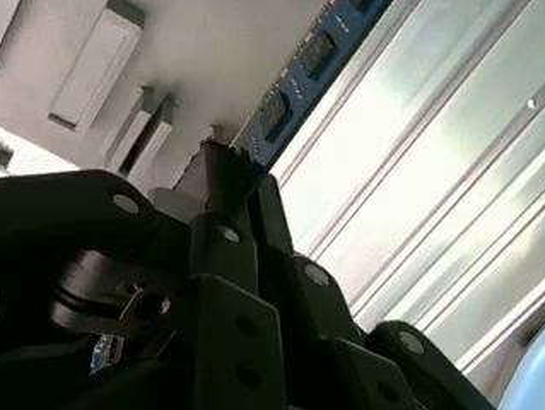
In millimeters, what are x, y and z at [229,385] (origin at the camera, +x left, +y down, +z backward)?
(5, 22, -83)

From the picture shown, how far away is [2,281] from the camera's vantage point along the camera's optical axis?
0.096 metres

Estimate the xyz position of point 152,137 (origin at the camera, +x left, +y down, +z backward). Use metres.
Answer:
(0.049, -0.028, -0.276)

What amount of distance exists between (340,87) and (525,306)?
16.5cm

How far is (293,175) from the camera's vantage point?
32.6 cm

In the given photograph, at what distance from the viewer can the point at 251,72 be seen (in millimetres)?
294

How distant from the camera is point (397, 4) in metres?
0.293

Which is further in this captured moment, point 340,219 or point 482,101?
point 340,219

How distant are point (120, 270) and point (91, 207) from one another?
11mm

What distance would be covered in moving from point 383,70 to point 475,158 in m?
0.065

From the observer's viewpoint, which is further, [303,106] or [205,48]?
[205,48]

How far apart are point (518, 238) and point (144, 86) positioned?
20.2 centimetres

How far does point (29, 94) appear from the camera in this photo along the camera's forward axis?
28.6 cm

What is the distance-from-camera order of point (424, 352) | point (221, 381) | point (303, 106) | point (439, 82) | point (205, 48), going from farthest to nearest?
point (439, 82)
point (205, 48)
point (303, 106)
point (424, 352)
point (221, 381)

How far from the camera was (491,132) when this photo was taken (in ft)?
1.076

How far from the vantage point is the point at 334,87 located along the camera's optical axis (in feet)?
1.009

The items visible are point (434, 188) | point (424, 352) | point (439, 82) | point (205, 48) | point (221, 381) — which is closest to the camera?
point (221, 381)

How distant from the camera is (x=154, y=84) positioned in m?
0.290

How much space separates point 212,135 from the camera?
305 millimetres

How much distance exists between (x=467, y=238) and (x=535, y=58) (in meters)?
0.092

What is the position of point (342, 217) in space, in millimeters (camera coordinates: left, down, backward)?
(-33, 7, -341)

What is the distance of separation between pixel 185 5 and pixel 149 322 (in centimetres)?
19.4

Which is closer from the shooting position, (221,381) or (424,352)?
(221,381)
